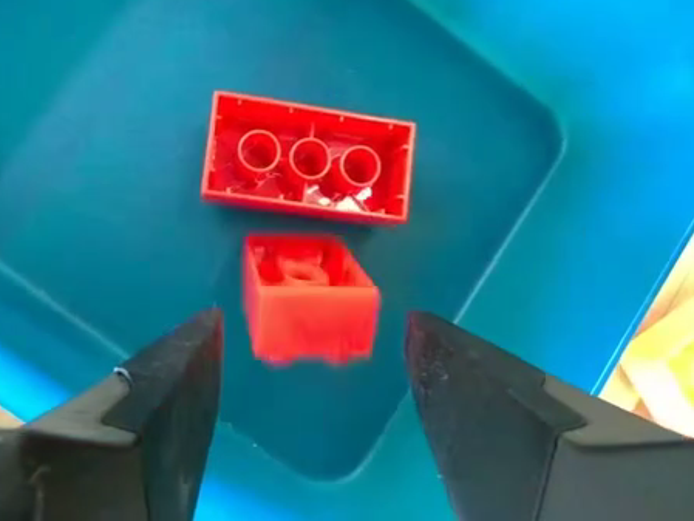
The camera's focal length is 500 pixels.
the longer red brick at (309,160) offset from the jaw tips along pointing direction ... 6.5 centimeters
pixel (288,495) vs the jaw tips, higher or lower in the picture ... lower
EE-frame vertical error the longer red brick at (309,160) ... up by 2.7 centimeters
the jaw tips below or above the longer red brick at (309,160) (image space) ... below
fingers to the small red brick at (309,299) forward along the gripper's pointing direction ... 1.8 centimeters
